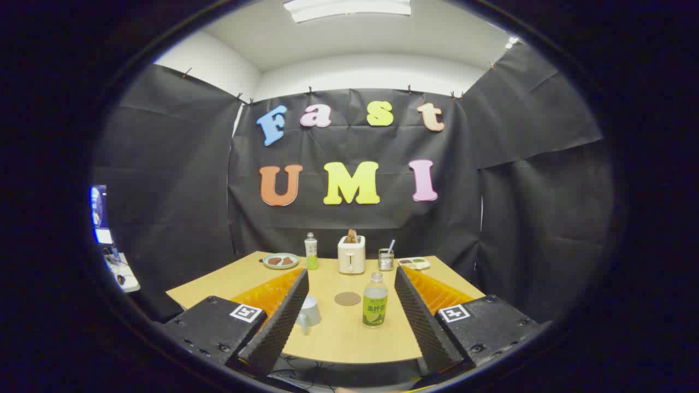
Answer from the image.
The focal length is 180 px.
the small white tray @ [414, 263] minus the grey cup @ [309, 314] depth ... 45.3 cm.
